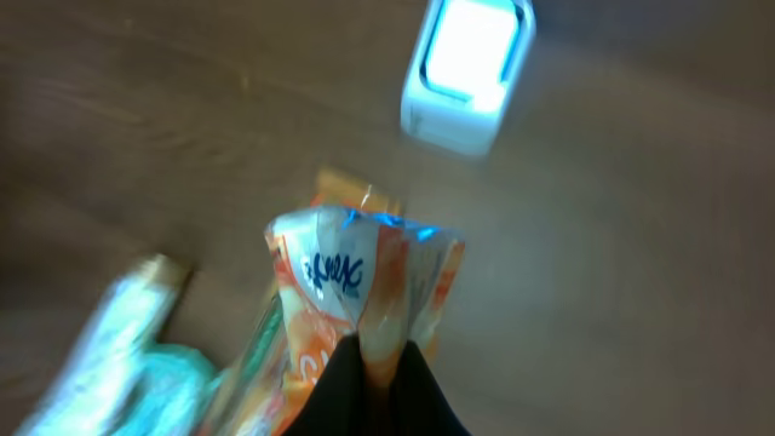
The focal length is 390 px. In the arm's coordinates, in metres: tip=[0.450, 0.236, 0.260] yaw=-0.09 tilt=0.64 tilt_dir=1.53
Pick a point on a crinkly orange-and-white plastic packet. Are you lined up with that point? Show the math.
Crinkly orange-and-white plastic packet: at (367, 265)
Where the gripper would land if it went straight down: (383, 360)
Error right in the image ≈ -0.003 m
Error up in the image ≈ 0.022 m
Image right, in the arm's axes = (cos(yaw), sin(yaw)) = (cos(-0.09), sin(-0.09)) = (0.996, -0.090)
Image up, in the arm's axes = (-sin(yaw), cos(yaw)) = (0.090, 0.996)
Move = error right * image right + error up * image up = -0.003 * (0.996, -0.090) + 0.022 * (0.090, 0.996) = (-0.001, 0.022) m
New position = tip + move = (0.450, 0.236) + (-0.001, 0.022) = (0.449, 0.258) m
Length of the move = sqrt((-0.001)^2 + 0.022^2) = 0.022 m
Lined up (within 0.02 m)? 0.022 >= 0.02, so no
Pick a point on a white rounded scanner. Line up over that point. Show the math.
White rounded scanner: at (477, 32)
Where the gripper would land if it went straight down: (383, 360)
Error right in the image ≈ 0.069 m
Error up in the image ≈ 0.233 m
Image right, in the arm's axes = (cos(yaw), sin(yaw)) = (cos(-0.09), sin(-0.09)) = (0.996, -0.090)
Image up, in the arm's axes = (-sin(yaw), cos(yaw)) = (0.090, 0.996)
Move = error right * image right + error up * image up = 0.069 * (0.996, -0.090) + 0.233 * (0.090, 0.996) = (0.090, 0.226) m
New position = tip + move = (0.450, 0.236) + (0.090, 0.226) = (0.540, 0.462) m
Length of the move = sqrt(0.090^2 + 0.226^2) = 0.243 m
Lined up before moving (within 0.02 m)? 0.243 >= 0.02, so no
